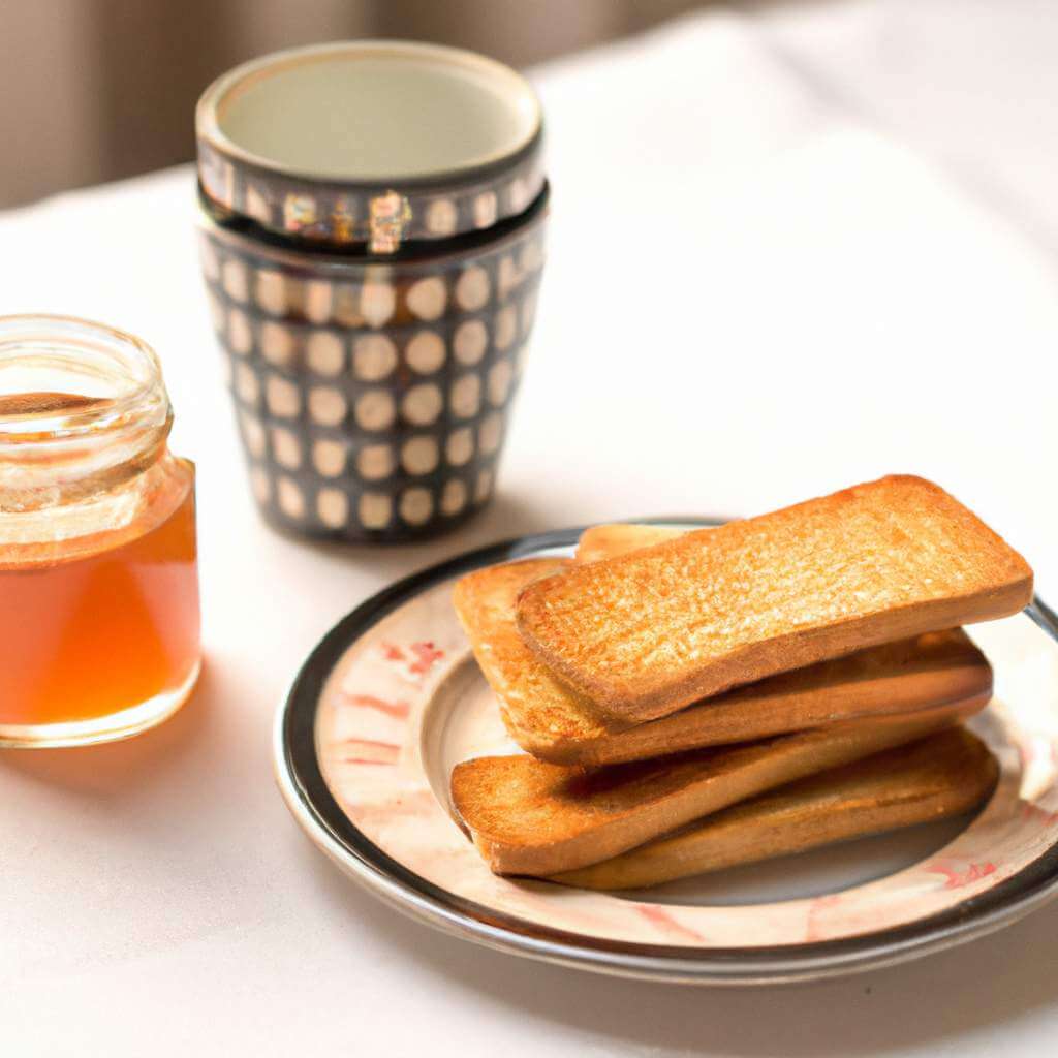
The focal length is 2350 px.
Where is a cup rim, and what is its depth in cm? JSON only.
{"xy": [356, 49], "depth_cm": 56.0}
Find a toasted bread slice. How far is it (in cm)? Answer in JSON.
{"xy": [704, 720], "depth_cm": 44.7}
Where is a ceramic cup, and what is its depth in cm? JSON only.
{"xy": [370, 278], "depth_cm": 50.8}
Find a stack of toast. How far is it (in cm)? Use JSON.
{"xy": [736, 688], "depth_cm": 45.2}
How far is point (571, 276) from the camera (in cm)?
67.6
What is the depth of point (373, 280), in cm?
50.8
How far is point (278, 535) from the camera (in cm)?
55.6
